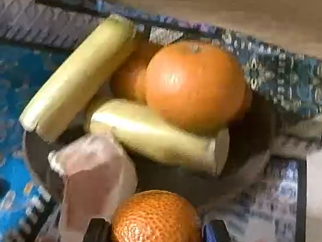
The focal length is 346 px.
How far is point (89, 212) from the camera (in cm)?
18.1
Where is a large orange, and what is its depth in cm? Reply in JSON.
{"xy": [195, 87], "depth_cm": 19.3}
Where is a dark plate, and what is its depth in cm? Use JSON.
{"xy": [248, 157], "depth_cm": 23.9}
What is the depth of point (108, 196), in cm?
18.8
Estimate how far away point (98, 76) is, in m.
0.243
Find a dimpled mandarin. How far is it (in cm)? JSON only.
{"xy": [157, 241], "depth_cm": 10.8}
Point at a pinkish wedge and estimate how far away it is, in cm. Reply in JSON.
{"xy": [97, 179], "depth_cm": 19.9}
